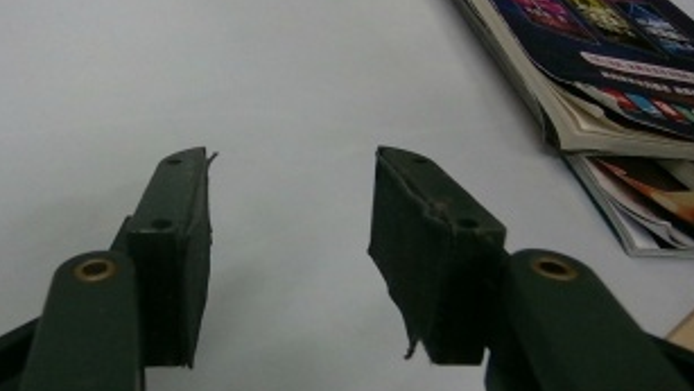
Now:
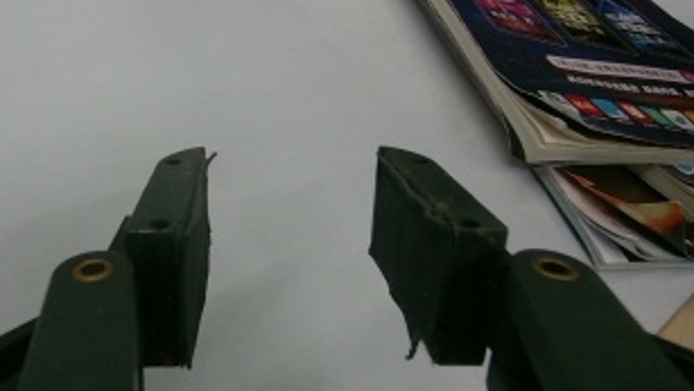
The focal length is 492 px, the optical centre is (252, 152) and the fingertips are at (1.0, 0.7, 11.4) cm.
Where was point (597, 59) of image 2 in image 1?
[629, 59]
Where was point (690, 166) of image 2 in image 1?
out of view
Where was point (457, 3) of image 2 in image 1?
out of view
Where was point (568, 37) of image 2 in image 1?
[600, 36]
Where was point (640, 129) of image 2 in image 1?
[673, 124]
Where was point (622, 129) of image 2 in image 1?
[657, 123]
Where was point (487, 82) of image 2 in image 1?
[523, 72]
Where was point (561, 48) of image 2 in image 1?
[594, 46]
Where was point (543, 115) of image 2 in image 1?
[581, 103]
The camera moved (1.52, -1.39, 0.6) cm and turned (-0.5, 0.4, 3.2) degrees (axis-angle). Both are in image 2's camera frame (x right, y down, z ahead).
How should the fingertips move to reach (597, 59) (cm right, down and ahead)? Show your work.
In image 1: (629, 59)
Lens distortion: small
With the camera's turn undone = (629, 59) rotated by (0.5, -0.4, -3.2) degrees = (618, 34)
Parallax in y = 34 - 59 = -25 px
Pixels from centre = 34 - 152 = -118 px
Depth = (focal length * move down - pixels from centre * move ahead) / parallax = (492 * (-1.39) - (-118) * 0.6) / (-25) = (-683.88 - (-70.8)) / (-25) = -613.08 / (-25) = 24.5 cm
Right of the camera: about 17.4 cm
Down from the camera: about -4.7 cm
Offset = (right, down, depth) - fingertips = (17.4, -4.7, 24.5) - (1.0, 0.7, 11.4) = (16.4, -5.4, 13.1) cm
Between the fingers? no
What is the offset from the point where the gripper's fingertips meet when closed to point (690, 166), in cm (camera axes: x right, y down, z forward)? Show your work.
In image 1: out of view, so can't triangulate
Depth by eye: about 20.6 cm
Right of the camera: about 18.6 cm
Down from the camera: about 0.6 cm
Offset = (right, down, depth) - fingertips = (18.6, 0.6, 20.6) - (1.0, 0.7, 11.4) = (17.6, -0.1, 9.2) cm
Between the fingers? no
